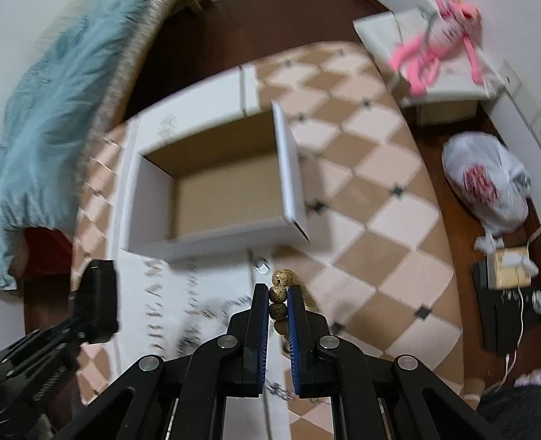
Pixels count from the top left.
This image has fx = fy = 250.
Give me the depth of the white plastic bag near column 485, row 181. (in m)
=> 0.422 meters.
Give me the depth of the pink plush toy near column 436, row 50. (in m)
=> 0.506 meters.
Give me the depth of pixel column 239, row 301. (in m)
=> 0.253 meters.
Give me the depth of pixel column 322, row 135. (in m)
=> 0.281 meters.
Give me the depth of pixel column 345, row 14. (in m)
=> 1.016 meters.
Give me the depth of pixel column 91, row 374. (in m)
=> 0.286 meters.
